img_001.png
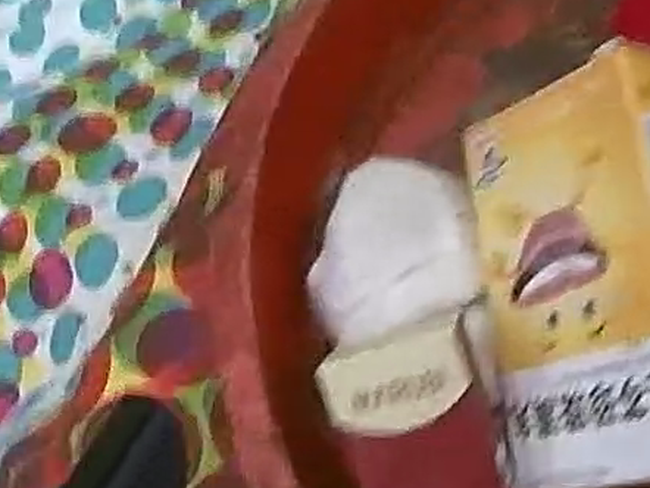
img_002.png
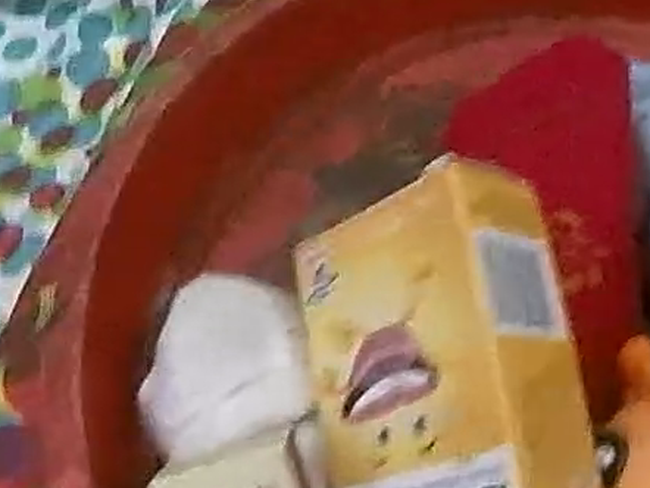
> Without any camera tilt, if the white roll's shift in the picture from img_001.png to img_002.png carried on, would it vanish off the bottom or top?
bottom
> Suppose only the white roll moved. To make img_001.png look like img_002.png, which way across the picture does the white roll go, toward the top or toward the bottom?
toward the bottom
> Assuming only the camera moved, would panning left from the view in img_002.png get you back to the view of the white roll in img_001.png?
yes
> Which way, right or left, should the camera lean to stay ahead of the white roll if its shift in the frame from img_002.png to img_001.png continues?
right
